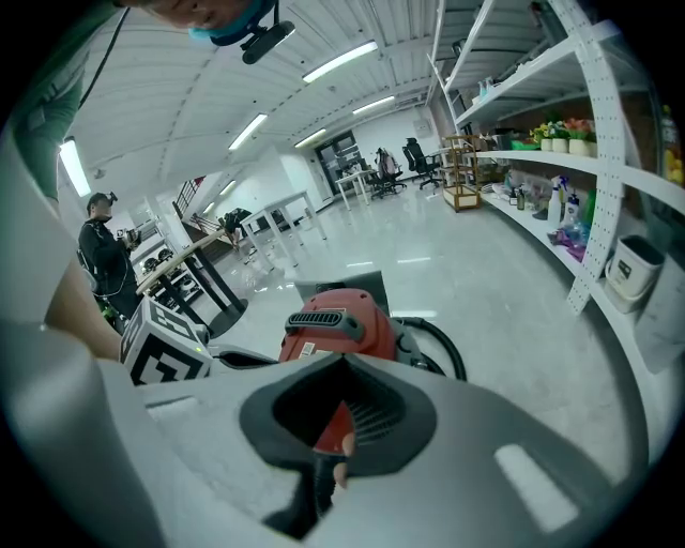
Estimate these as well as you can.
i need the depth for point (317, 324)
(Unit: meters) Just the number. 0.24
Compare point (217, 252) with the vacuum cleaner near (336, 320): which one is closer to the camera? vacuum cleaner near (336, 320)
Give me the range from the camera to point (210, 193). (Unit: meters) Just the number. 4.64
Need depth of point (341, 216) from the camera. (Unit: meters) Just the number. 3.39
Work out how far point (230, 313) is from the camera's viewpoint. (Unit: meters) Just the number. 1.47
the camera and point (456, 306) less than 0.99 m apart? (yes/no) Yes
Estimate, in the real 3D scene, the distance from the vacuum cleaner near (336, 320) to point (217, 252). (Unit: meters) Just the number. 6.87
